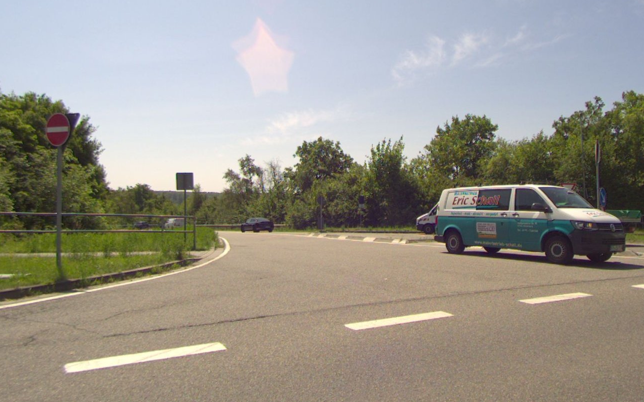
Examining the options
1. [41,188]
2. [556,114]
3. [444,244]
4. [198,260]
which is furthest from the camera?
[556,114]

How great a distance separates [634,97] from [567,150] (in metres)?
12.8

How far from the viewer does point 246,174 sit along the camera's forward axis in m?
71.5

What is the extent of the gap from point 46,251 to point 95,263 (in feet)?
10.4

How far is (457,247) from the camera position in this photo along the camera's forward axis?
15059 millimetres

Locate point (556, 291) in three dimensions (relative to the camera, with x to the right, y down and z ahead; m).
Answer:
(3.62, 1.34, 7.54)

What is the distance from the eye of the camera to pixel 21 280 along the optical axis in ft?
25.1

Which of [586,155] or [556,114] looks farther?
[556,114]

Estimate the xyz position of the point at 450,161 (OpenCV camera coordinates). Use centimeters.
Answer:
(1109, -332, 4216)

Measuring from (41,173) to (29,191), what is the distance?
1.23 m

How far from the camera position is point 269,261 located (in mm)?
11306

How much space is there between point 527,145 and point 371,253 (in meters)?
28.5

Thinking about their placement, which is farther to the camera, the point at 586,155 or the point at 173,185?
the point at 586,155

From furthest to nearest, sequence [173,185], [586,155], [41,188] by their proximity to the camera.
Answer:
[586,155], [41,188], [173,185]

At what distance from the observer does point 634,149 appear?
34962 millimetres

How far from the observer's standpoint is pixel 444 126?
4808 centimetres

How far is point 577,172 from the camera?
34.8 meters

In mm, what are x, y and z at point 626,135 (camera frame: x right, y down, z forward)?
(22502, -4683, 35953)

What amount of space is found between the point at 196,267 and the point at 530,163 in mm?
33803

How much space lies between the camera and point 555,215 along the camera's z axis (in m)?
11.7

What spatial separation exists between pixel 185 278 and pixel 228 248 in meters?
6.60

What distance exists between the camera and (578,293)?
7515 millimetres

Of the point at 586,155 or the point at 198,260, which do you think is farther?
the point at 586,155
